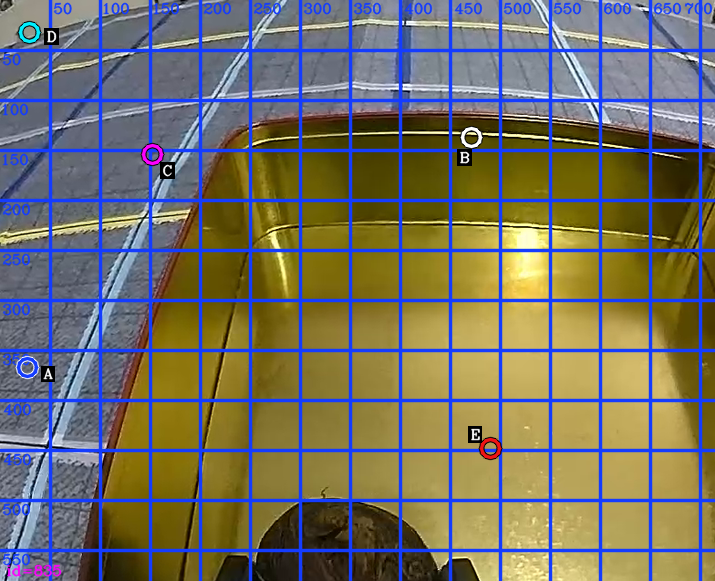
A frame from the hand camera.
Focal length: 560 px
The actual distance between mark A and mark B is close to 0.175 m.
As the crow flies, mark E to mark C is 0.218 m.
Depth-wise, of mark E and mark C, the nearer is mark E.
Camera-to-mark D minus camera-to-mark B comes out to 0.796 m.
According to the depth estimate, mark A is 0.181 m from the camera.
